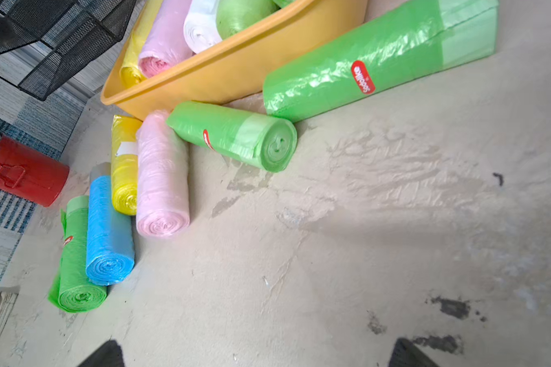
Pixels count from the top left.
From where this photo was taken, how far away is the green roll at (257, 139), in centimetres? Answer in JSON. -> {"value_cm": 21.0}
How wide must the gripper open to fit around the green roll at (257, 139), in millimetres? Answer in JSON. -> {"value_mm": 39}
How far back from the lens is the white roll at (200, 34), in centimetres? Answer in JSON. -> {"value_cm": 26.1}
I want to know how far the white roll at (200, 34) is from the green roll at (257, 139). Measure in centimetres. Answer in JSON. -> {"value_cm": 12.8}
